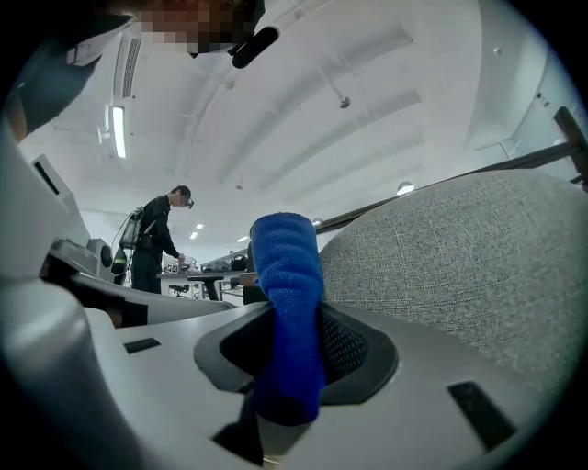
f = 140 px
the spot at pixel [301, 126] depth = 2.646 m.
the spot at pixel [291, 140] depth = 3.023 m.
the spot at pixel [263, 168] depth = 3.763 m.
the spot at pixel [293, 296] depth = 0.092 m.
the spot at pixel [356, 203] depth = 5.913 m.
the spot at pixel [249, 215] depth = 5.927 m.
